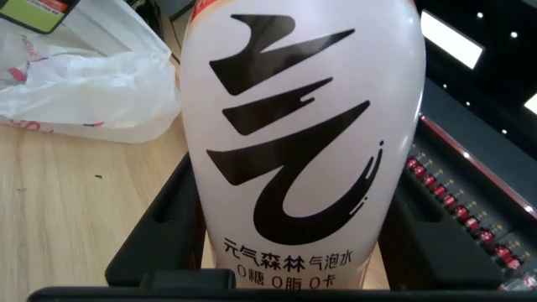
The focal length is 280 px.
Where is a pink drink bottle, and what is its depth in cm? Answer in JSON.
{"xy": [302, 126], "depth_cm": 6.3}
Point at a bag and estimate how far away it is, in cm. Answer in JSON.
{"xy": [76, 84], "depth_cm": 19.4}
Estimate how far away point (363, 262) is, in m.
0.090
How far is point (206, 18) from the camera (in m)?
0.063
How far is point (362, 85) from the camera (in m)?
0.061
